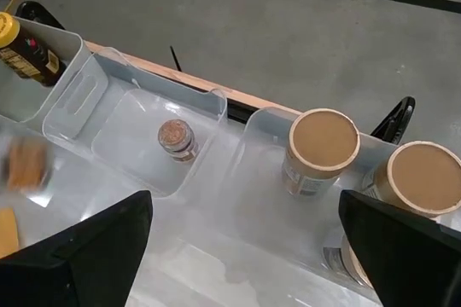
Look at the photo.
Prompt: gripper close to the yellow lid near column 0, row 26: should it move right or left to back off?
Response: right

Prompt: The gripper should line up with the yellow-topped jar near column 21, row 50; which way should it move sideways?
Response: left

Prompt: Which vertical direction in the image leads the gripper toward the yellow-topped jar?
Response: up

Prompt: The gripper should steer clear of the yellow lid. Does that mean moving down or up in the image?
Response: down

